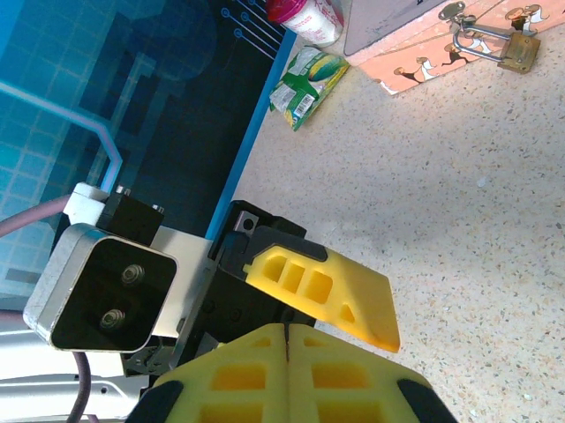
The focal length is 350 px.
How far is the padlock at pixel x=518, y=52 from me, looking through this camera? I'd estimate 30.8cm.
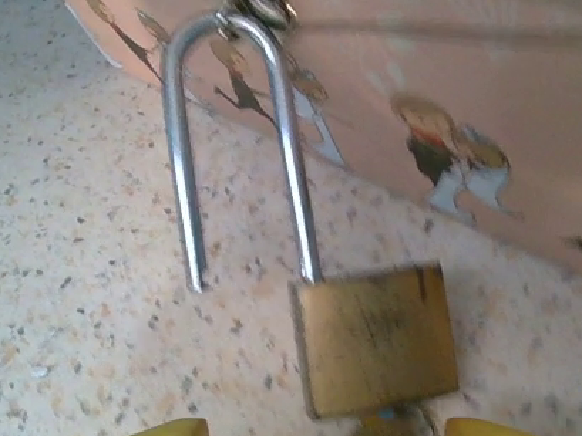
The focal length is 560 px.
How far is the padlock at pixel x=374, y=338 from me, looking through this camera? I'd estimate 10.1cm.
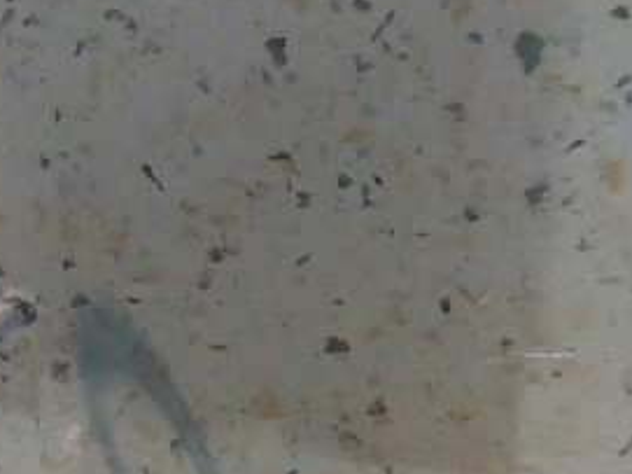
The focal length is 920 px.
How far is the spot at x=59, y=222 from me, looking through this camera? I'd estimate 11.2cm.
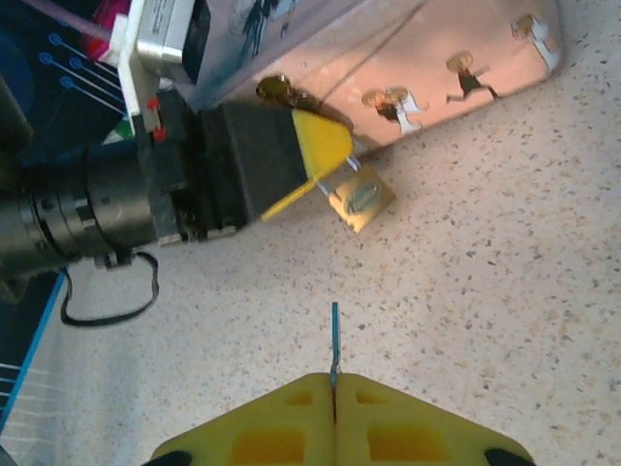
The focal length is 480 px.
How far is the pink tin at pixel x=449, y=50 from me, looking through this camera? I'd estimate 20.7cm.
